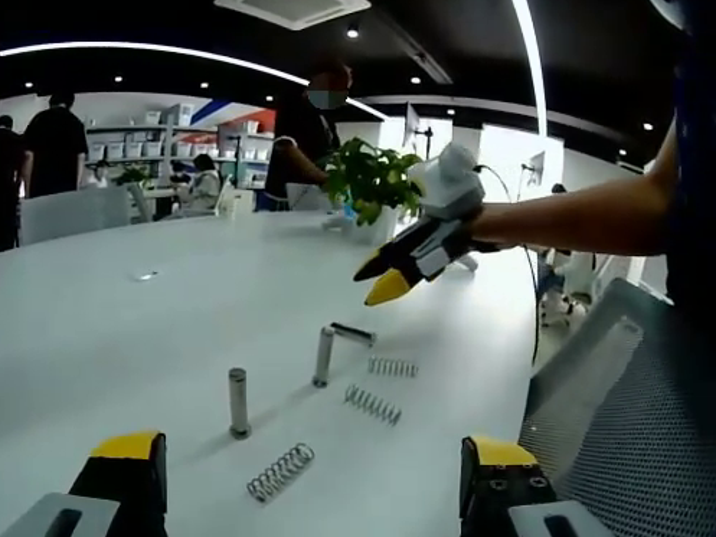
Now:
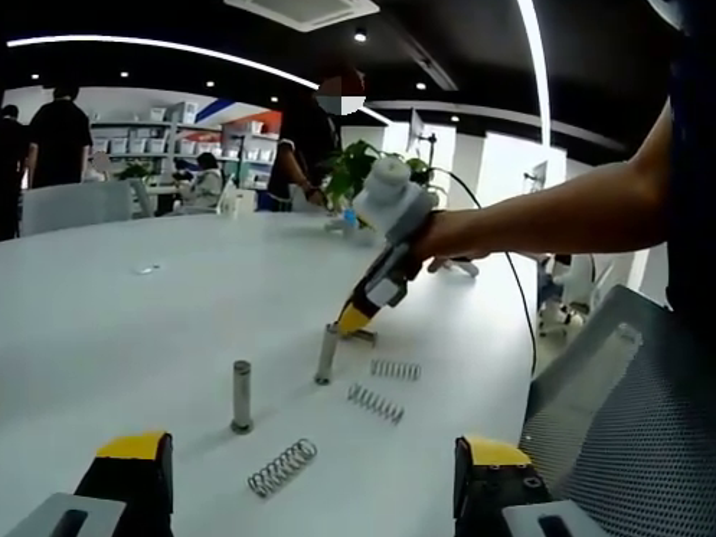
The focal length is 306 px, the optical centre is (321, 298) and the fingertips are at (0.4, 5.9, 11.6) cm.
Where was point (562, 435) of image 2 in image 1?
[563, 431]
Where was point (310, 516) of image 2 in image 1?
[307, 519]
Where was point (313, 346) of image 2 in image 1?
[310, 348]
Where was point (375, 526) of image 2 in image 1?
[371, 527]
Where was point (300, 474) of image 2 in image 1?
[298, 478]
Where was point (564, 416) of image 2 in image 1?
[564, 411]
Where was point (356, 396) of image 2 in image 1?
[353, 398]
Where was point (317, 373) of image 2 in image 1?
[315, 376]
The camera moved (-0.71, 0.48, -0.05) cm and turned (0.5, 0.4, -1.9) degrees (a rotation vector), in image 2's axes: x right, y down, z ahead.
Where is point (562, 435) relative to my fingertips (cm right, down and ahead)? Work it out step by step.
Same point in image 1: (563, 431)
Lens distortion: too large to triangulate
Estimated depth: about 19.3 cm
Right of the camera: about 22.2 cm
Down from the camera: about 12.6 cm
Offset = (right, down, depth) - fingertips = (22.2, 12.6, 19.3) - (0.4, 5.9, 11.6) = (21.8, 6.7, 7.7) cm
Is that point where the fingertips would close? no
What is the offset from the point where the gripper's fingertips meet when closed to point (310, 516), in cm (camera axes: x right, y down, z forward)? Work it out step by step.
Same point in image 1: (307, 519)
Lens distortion: too large to triangulate
Estimated depth: about 15.1 cm
Right of the camera: about -0.6 cm
Down from the camera: about 13.2 cm
Offset = (right, down, depth) - fingertips = (-0.6, 13.2, 15.1) - (0.4, 5.9, 11.6) = (-1.0, 7.3, 3.5) cm
Is that point where the fingertips would close? no
